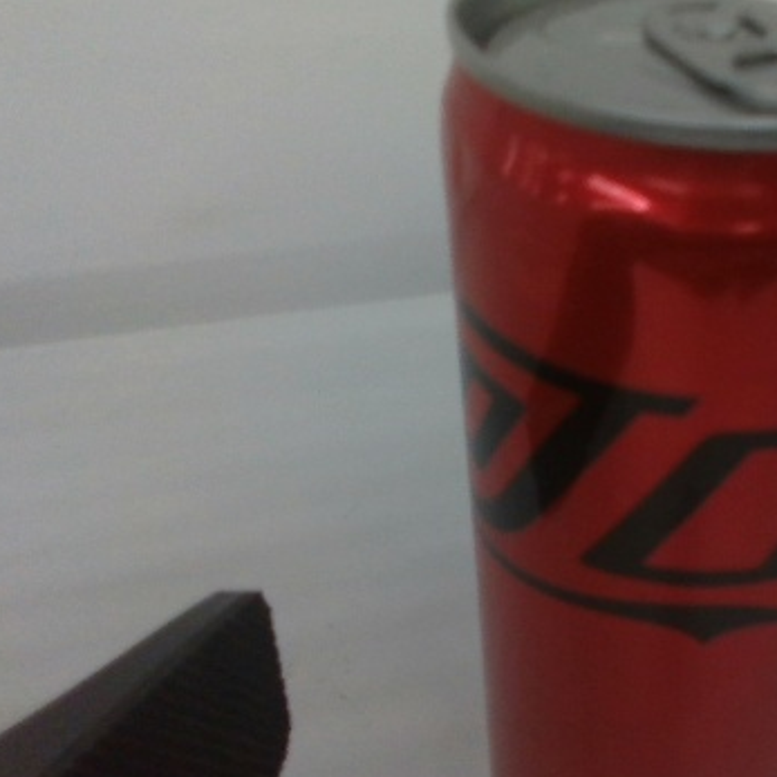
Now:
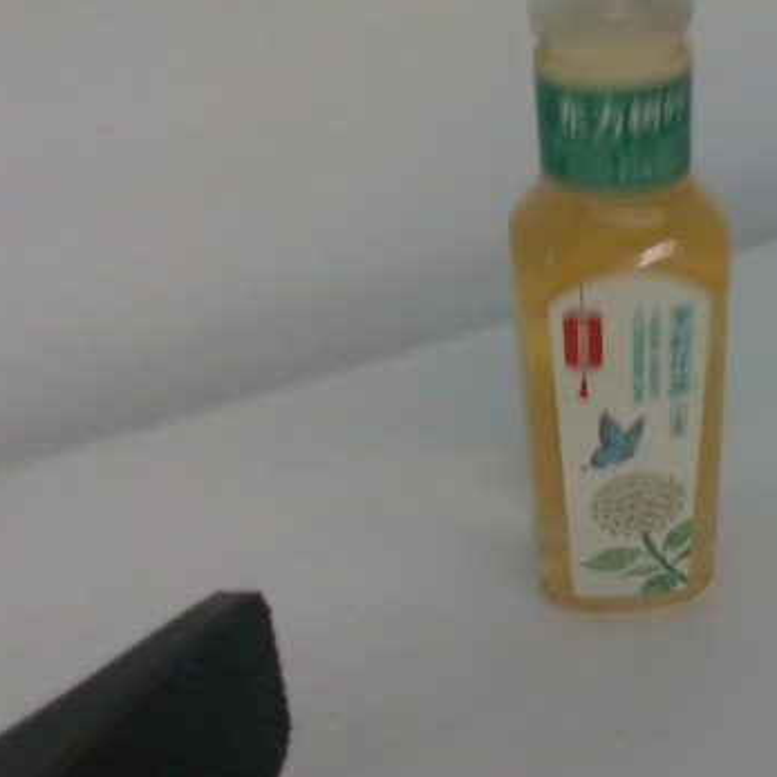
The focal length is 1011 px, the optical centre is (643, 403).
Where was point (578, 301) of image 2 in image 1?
out of view
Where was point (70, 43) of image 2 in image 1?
out of view
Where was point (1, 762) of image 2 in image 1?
on the gripper
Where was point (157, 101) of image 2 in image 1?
out of view
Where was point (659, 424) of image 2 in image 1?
out of view
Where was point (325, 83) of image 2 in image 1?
out of view
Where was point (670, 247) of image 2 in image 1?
out of view
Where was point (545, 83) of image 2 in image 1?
out of view
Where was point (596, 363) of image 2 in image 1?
out of view
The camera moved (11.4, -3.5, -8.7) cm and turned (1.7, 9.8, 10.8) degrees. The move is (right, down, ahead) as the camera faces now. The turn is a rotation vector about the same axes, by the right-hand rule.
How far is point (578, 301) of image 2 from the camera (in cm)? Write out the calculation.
Same point in image 1: out of view, so can't triangulate
Estimated depth ≈ 26.8 cm
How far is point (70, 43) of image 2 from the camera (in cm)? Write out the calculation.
Same point in image 1: out of view, so can't triangulate
Estimated depth ≈ 38.7 cm
